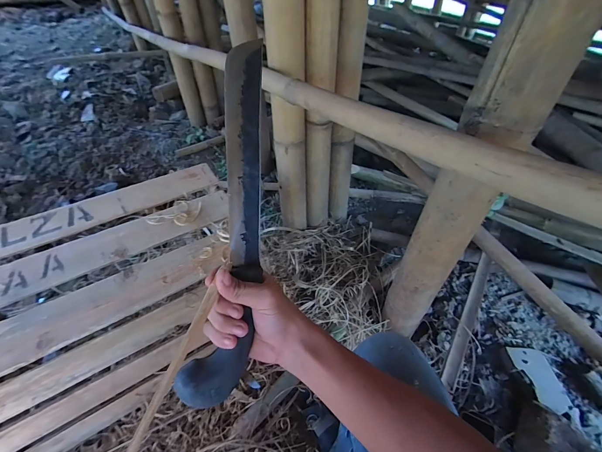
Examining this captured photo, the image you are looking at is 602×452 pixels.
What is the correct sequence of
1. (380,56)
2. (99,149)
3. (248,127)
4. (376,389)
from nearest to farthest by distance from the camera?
(376,389) → (248,127) → (99,149) → (380,56)

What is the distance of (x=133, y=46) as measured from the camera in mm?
2113

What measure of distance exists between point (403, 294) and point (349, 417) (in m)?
0.419

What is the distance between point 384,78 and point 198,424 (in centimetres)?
169.6

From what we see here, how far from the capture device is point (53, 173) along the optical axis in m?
1.286

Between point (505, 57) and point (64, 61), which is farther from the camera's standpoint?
point (64, 61)

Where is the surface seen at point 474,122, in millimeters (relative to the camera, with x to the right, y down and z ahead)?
(245, -147, 427)

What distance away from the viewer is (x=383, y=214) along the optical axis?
1.187 metres

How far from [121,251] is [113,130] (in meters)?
1.241

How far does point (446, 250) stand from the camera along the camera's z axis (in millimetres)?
546

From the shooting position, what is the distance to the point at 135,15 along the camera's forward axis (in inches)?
73.97

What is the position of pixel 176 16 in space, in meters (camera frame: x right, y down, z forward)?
(-0.513, -0.861, 1.242)

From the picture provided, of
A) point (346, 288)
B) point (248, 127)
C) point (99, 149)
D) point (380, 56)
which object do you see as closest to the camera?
point (248, 127)

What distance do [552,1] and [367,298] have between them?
679mm

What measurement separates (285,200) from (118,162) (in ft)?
2.981

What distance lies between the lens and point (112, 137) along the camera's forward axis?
4.844 ft

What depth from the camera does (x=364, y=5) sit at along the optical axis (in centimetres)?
67.2

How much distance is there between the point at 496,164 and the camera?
0.991 ft

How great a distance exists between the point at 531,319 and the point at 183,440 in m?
0.936

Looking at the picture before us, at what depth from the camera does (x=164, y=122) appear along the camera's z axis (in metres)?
1.580

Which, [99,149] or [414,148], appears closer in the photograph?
[414,148]

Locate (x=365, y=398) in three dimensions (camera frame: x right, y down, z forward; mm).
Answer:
(64, 171, 299)

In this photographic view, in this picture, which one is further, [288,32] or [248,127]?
[288,32]
